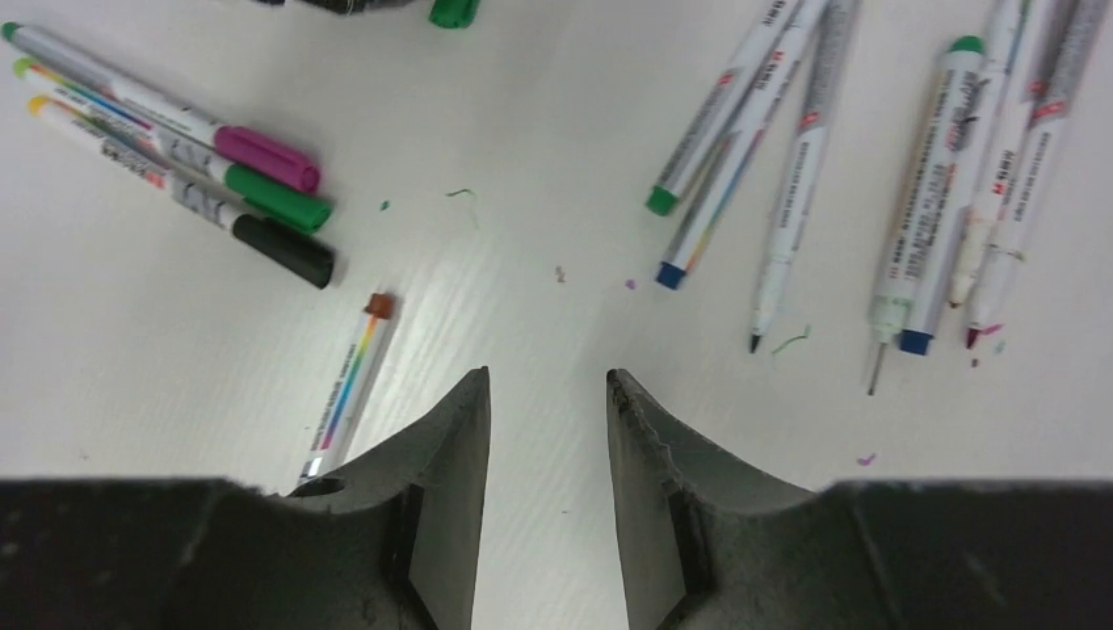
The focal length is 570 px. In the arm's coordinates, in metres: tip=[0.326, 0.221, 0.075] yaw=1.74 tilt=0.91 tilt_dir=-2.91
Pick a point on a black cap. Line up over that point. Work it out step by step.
Black cap: pixel (276, 242)
Going straight down, the gripper lands at: (563, 364)
Offset right in the image ≈ -0.108 m
Offset up in the image ≈ 0.046 m
Image right, in the arm's axes = (cos(yaw), sin(yaw)) = (cos(1.74), sin(1.74)) = (-0.168, 0.986)
Image up, in the arm's axes = (-sin(yaw), cos(yaw)) = (-0.986, -0.168)
Move = offset right × image right + offset up × image up = -0.108 × (-0.168, 0.986) + 0.046 × (-0.986, -0.168) = (-0.027, -0.114) m
New position = tip + move = (0.326, 0.221) + (-0.027, -0.114) = (0.299, 0.107) m
Length of the move = √((-0.027)² + (-0.114)²) = 0.117 m
Already lined up (within 0.02 m)? 0.117 ≥ 0.02, so no
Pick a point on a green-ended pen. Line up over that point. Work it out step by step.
Green-ended pen: pixel (303, 210)
Going straight down, the gripper lands at: (563, 364)
Offset right in the image ≈ -0.097 m
Offset up in the image ≈ 0.058 m
Image right, in the arm's axes = (cos(yaw), sin(yaw)) = (cos(1.74), sin(1.74)) = (-0.168, 0.986)
Image up, in the arm's axes = (-sin(yaw), cos(yaw)) = (-0.986, -0.168)
Move = offset right × image right + offset up × image up = -0.097 × (-0.168, 0.986) + 0.058 × (-0.986, -0.168) = (-0.041, -0.105) m
New position = tip + move = (0.326, 0.221) + (-0.041, -0.105) = (0.285, 0.116) m
Length of the move = √((-0.041)² + (-0.105)²) = 0.113 m
Already lined up (within 0.02 m)? 0.113 ≥ 0.02, so no
